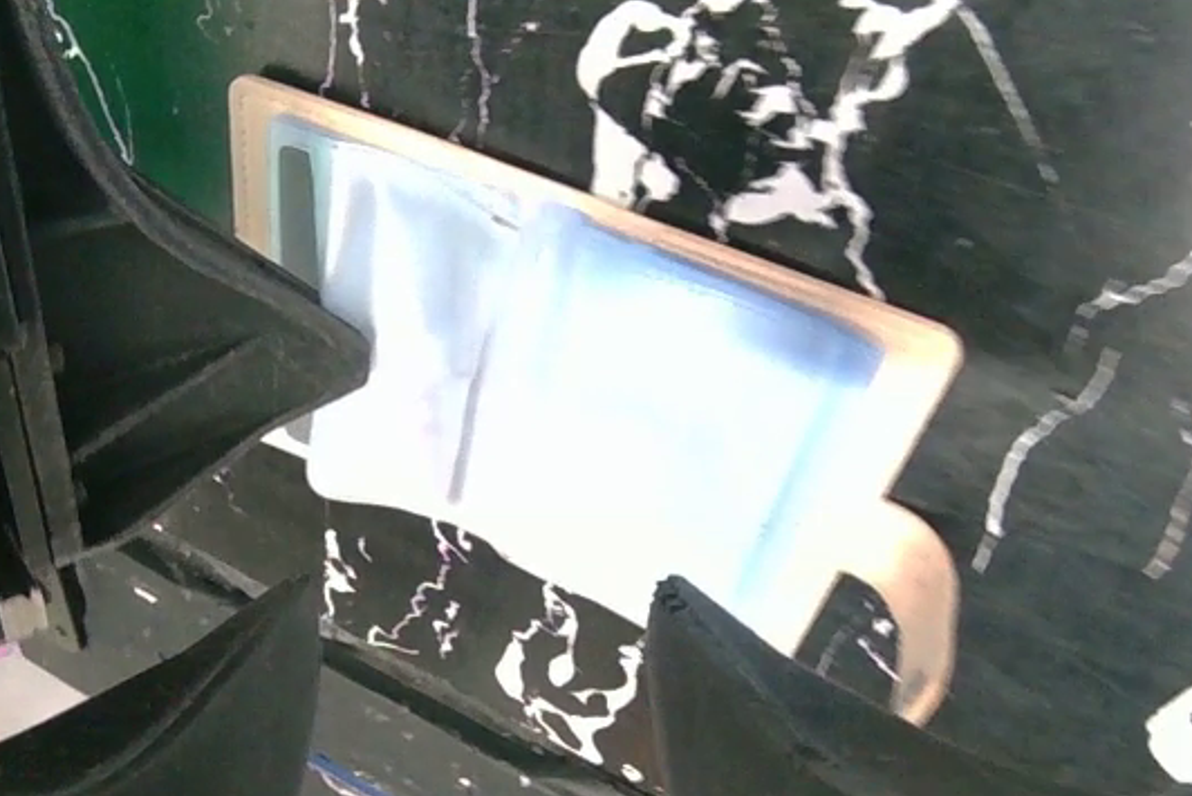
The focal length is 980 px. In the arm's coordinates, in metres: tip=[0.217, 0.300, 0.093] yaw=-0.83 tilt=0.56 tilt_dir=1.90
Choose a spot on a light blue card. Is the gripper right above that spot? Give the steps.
Light blue card: at (527, 404)
Where the gripper would land: (660, 369)
Gap right in the picture ~ -0.030 m
Gap up in the picture ~ -0.018 m
Picture right, in the arm's axes = (cos(yaw), sin(yaw)) = (cos(-0.83), sin(-0.83)) = (0.675, -0.738)
Picture up, in the arm's axes = (-sin(yaw), cos(yaw)) = (0.738, 0.675)
Move = gap right * picture right + gap up * picture up = -0.030 * (0.675, -0.738) + (-0.018) * (0.738, 0.675) = (-0.034, 0.010) m
Target = tip + move = (0.217, 0.300) + (-0.034, 0.010) = (0.183, 0.310) m
Distance to move = sqrt((-0.034)**2 + 0.010**2) = 0.035 m
Lined up (within 0.02 m)? 0.035 >= 0.02, so no
